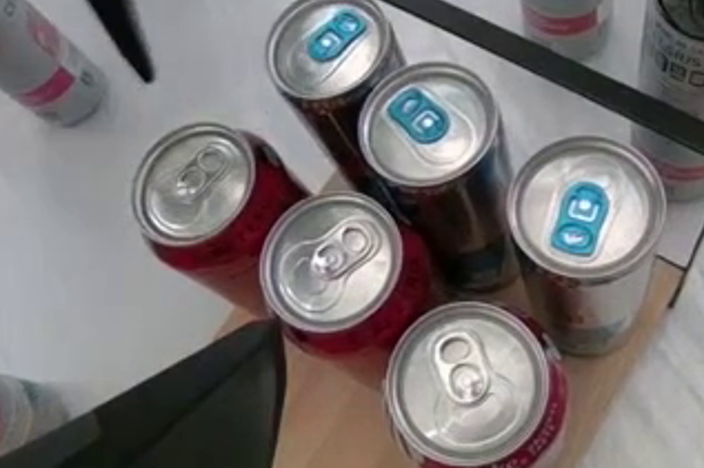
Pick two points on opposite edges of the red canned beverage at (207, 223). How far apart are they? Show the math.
Physical size ≈ 6.1 cm
Opposite edges: (189, 276), (239, 131)
Size in pixels = sqrt((239 - 189)^2 + (276 - 131)^2) = 153 px
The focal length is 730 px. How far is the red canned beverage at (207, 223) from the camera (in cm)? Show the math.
Depth = focal length * physical size / size in pixels = 730 * 6.1 / 153 = 29.1 cm
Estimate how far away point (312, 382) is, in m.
0.38
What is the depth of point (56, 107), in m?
0.50
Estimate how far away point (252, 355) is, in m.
0.09
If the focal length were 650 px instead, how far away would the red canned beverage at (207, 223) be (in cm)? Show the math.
Depth = focal length * physical size / size in pixels = 650 * 6.1 / 153 = 25.9 cm
